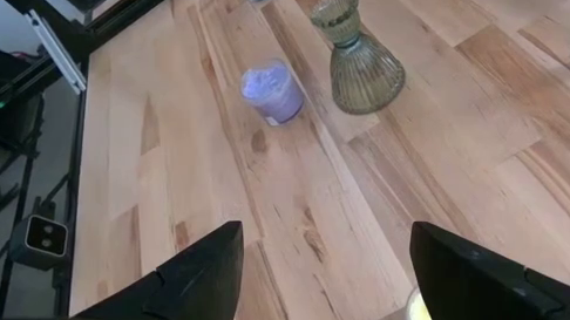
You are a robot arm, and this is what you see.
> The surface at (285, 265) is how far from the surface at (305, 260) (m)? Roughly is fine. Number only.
0.02
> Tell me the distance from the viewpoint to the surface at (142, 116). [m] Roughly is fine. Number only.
0.52
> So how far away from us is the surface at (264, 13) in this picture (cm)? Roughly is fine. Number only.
51
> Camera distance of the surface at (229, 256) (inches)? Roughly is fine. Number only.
3
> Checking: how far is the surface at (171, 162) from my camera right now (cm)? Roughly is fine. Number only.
43
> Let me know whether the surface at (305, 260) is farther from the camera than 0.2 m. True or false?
true
